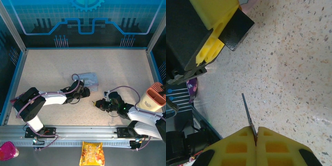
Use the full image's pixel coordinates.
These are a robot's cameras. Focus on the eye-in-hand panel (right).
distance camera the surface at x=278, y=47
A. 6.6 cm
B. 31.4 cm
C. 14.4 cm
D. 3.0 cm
C
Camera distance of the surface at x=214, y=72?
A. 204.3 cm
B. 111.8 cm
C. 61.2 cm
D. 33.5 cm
D
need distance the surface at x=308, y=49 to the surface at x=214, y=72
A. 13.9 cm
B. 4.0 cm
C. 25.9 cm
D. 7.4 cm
C
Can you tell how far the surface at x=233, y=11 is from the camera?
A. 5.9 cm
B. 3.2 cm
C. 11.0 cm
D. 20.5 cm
C
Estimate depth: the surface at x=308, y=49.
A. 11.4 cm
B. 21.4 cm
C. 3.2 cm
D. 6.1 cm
A
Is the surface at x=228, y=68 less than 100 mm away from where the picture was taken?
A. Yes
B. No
B
